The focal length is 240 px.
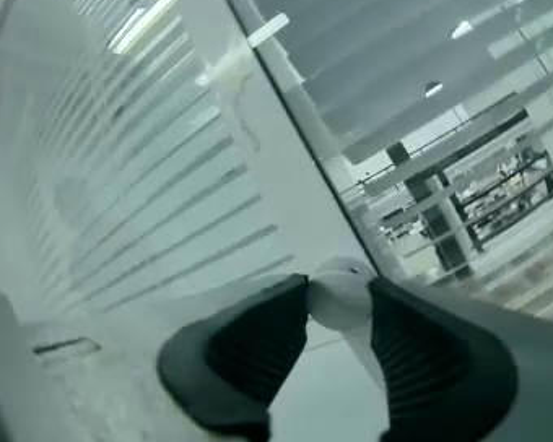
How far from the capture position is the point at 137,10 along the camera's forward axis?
0.17 meters

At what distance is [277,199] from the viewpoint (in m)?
0.12

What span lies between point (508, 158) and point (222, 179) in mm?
171

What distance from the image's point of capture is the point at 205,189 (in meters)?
0.17

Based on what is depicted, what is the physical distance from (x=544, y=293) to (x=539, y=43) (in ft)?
0.49

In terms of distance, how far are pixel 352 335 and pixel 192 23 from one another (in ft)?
0.67

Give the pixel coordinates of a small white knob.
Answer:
(340,291)

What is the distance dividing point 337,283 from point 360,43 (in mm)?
122

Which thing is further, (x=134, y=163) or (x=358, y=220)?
(x=134, y=163)

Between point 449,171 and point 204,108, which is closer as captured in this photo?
point 449,171

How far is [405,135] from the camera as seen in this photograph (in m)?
0.10

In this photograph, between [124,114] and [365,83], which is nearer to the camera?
[365,83]

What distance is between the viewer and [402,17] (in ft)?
0.28

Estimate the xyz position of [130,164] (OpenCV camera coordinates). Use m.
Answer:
(-0.125, -0.041, 0.200)

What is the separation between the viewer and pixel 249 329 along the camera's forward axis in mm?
78

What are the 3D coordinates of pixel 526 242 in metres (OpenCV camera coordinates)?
(0.131, 0.022, 0.093)

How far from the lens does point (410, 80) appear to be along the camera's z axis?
9.5cm

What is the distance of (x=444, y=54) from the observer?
3.32 inches
